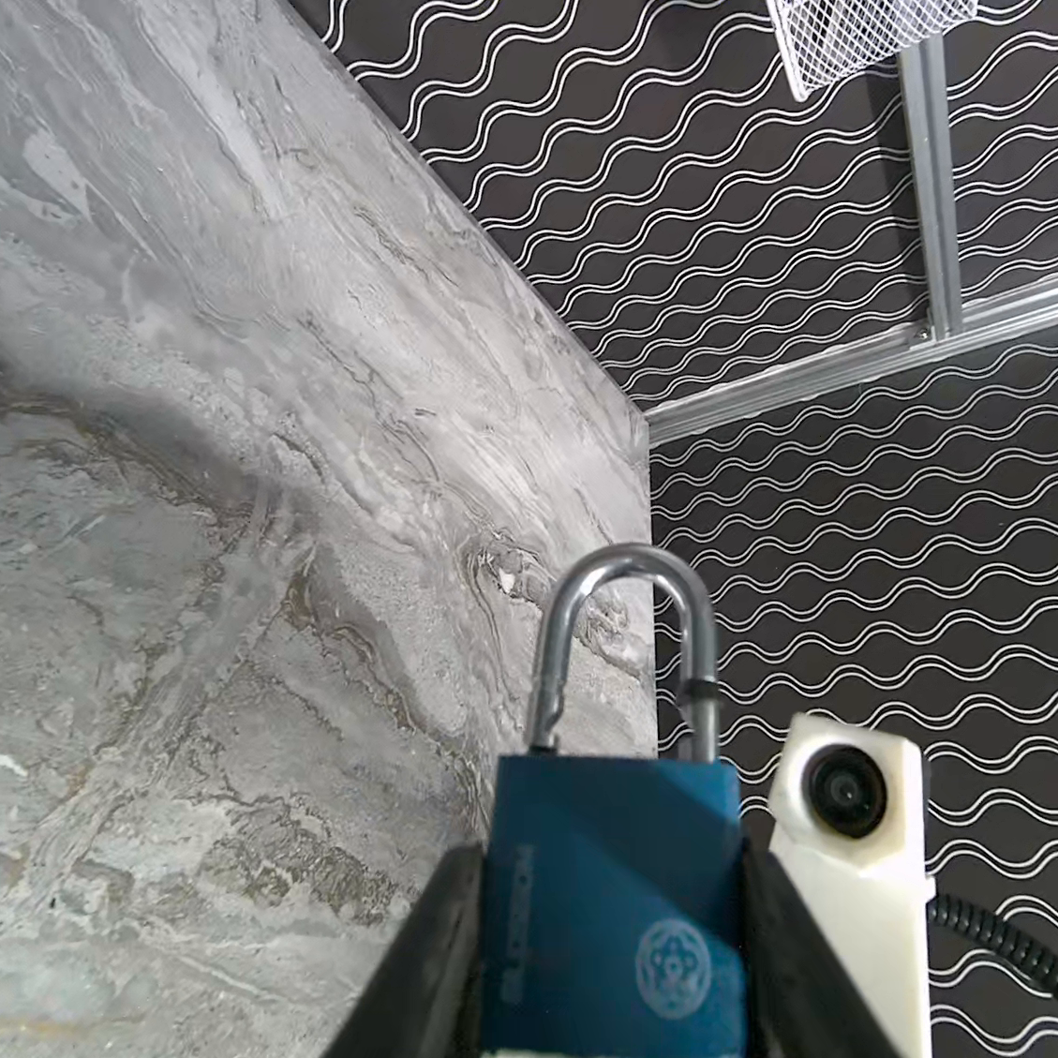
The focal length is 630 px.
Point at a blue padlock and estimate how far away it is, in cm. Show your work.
Location: (608, 897)
Edge pixels: (495, 806), (738, 806)
Size in the image = 738 − 495 = 243 px
Physical size ≈ 3.4 cm
Distance = focal length × physical size ÷ size in the image = 630 × 3.4 ÷ 243 = 8.8 cm
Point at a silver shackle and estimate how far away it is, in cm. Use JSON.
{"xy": [621, 561], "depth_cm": 11.5}
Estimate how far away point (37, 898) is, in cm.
24.1
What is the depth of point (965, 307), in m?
0.747
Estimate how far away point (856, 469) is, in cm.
78.0
